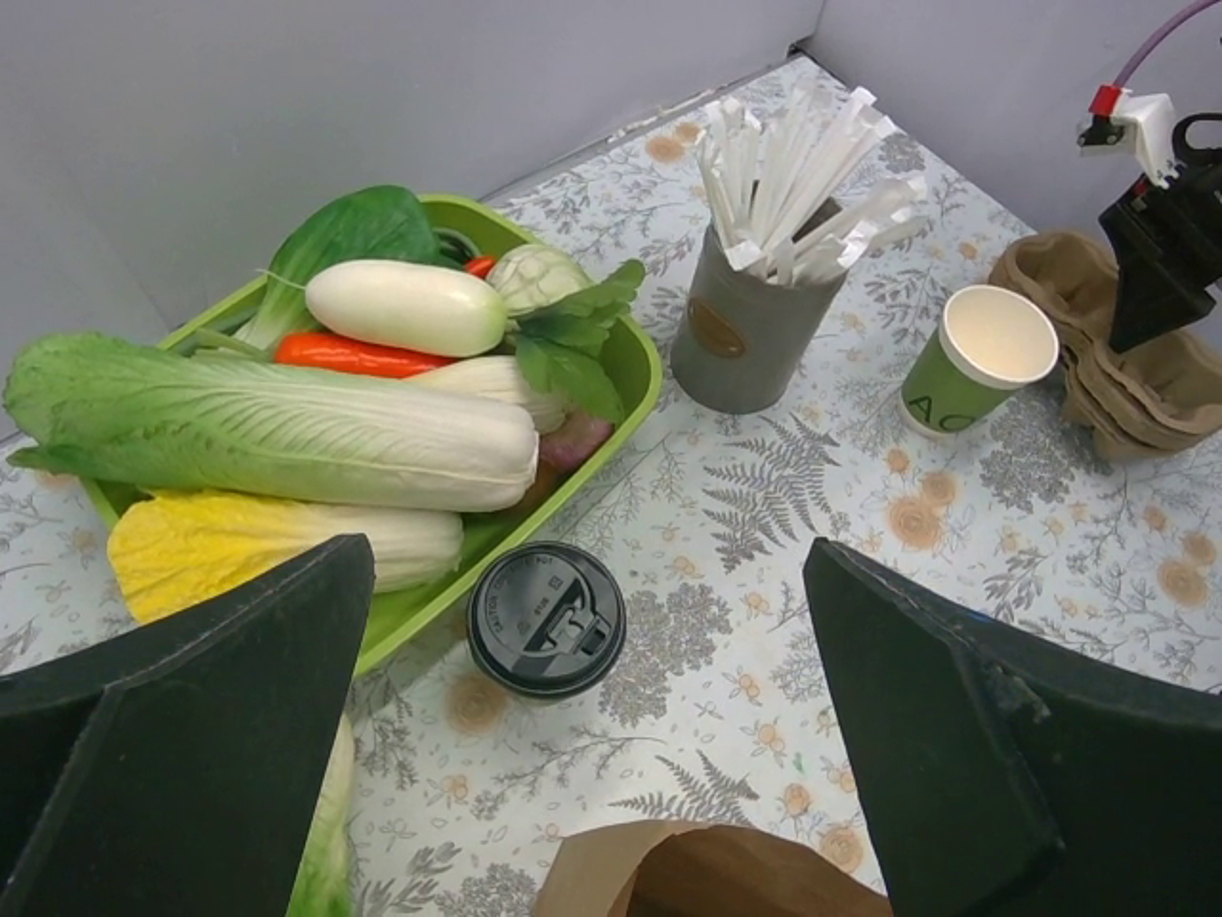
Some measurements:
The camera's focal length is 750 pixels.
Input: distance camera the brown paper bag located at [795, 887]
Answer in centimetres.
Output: about 21.9 centimetres
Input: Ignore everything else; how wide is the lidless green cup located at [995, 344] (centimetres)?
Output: about 8.0 centimetres
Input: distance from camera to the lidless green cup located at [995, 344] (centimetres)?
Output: about 55.0 centimetres
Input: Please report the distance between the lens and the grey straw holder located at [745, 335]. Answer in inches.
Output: about 21.3 inches
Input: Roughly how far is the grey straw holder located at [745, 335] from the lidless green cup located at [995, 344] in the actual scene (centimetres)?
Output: about 18.8 centimetres
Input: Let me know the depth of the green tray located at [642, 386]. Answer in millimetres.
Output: about 547 millimetres
